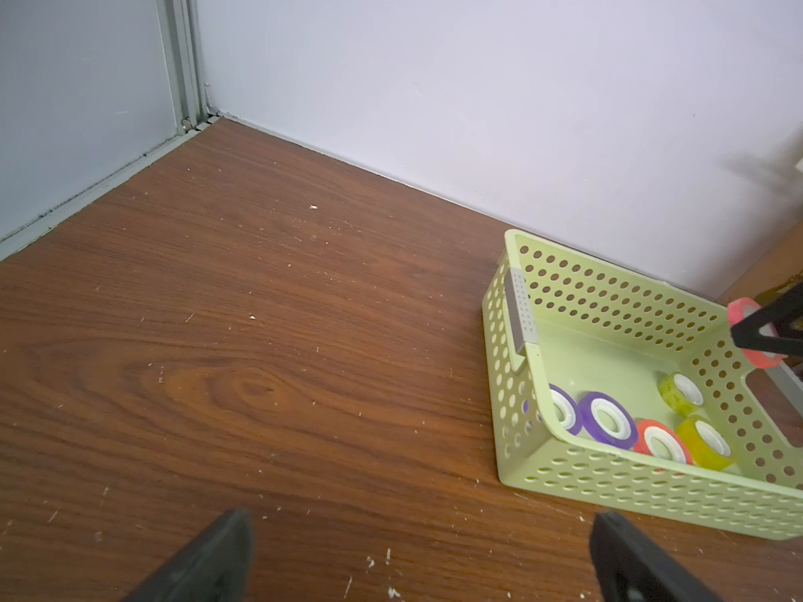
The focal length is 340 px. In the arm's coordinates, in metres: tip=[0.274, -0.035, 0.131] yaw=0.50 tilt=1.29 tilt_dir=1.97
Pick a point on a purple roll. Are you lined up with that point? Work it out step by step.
Purple roll: at (611, 429)
Going straight down, the gripper lands at: (347, 598)
Gap right in the image ≈ 0.218 m
Gap up in the image ≈ 0.125 m
Image right, in the arm's axes = (cos(yaw), sin(yaw)) = (cos(0.50), sin(0.50)) = (0.878, 0.479)
Image up, in the arm's axes = (-sin(yaw), cos(yaw)) = (-0.479, 0.878)
Move = gap right × image right + gap up × image up = 0.218 × (0.878, 0.479) + 0.125 × (-0.479, 0.878) = (0.132, 0.214) m
Target = tip + move = (0.274, -0.035) + (0.132, 0.214) = (0.406, 0.179) m
Distance to move = √(0.132² + 0.214²) = 0.251 m
Lined up (within 0.02 m)? 0.251 ≥ 0.02, so no
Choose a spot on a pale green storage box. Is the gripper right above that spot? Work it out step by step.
Pale green storage box: at (621, 329)
Going straight down, the gripper lands at: (347, 598)
Gap right in the image ≈ 0.277 m
Gap up in the image ≈ 0.245 m
Image right, in the arm's axes = (cos(yaw), sin(yaw)) = (cos(0.50), sin(0.50)) = (0.878, 0.479)
Image up, in the arm's axes = (-sin(yaw), cos(yaw)) = (-0.479, 0.878)
Move = gap right × image right + gap up × image up = 0.277 × (0.878, 0.479) + 0.245 × (-0.479, 0.878) = (0.126, 0.348) m
Target = tip + move = (0.274, -0.035) + (0.126, 0.348) = (0.400, 0.313) m
Distance to move = √(0.126² + 0.348²) = 0.370 m
Lined up (within 0.02 m)? 0.370 ≥ 0.02, so no
